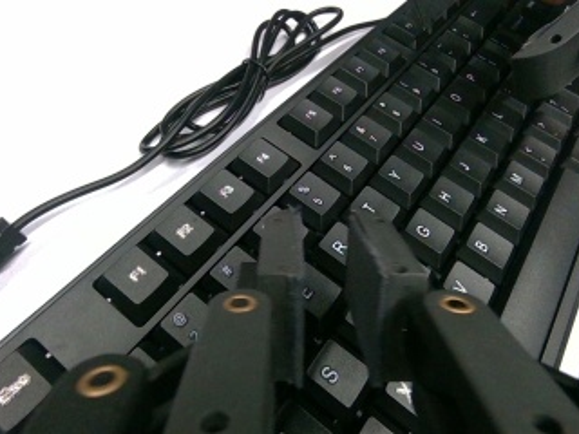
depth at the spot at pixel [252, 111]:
18 cm
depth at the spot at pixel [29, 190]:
15 cm
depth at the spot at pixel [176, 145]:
15 cm
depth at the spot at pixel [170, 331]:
10 cm
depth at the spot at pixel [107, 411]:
5 cm
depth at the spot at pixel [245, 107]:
17 cm
